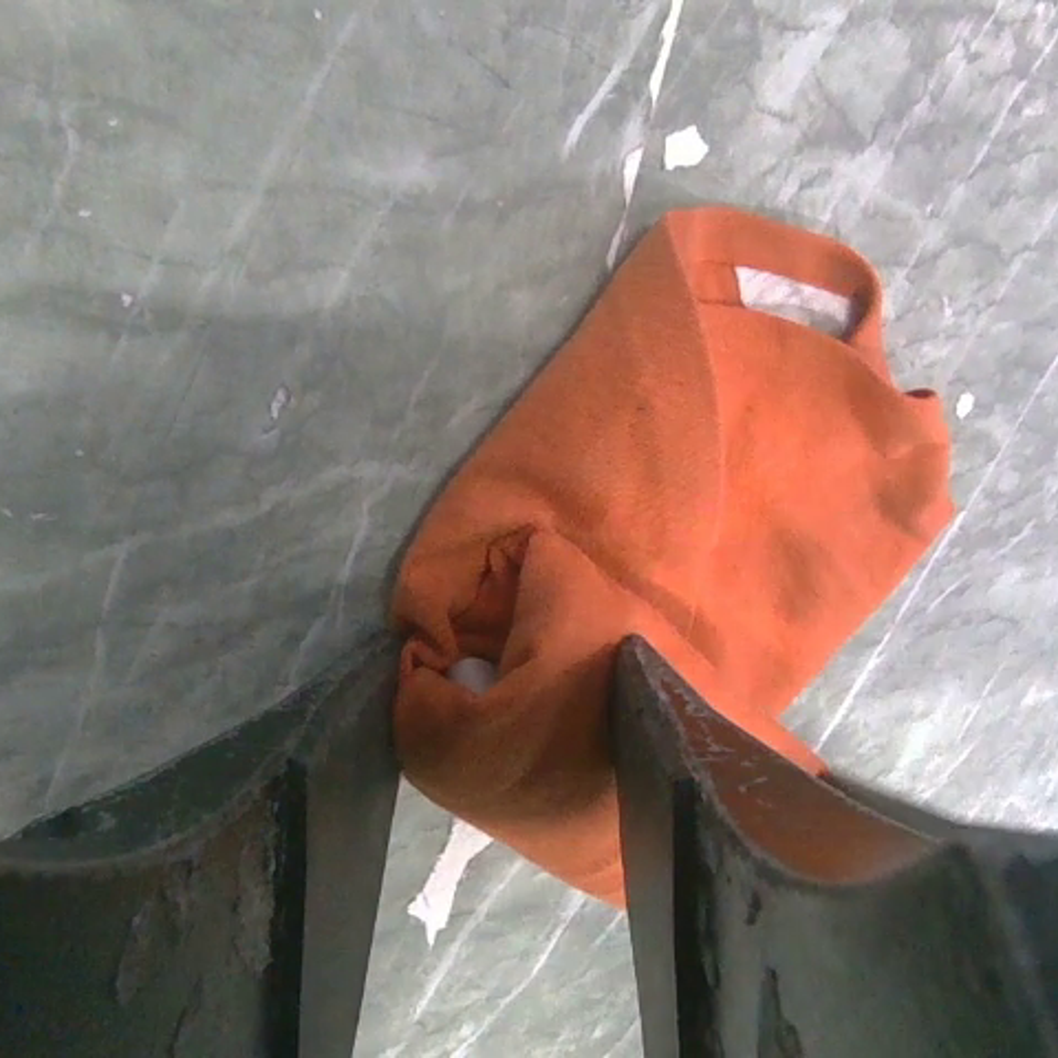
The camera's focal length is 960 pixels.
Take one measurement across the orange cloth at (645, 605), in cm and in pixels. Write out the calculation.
Actual span ≈ 11.8 cm
Edge pixels: (502, 839), (859, 259)
Span in the image = √((859 - 502)² + (839 - 259)²) = 681 px
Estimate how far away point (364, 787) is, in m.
0.116
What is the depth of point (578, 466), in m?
0.143
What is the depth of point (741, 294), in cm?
16.2
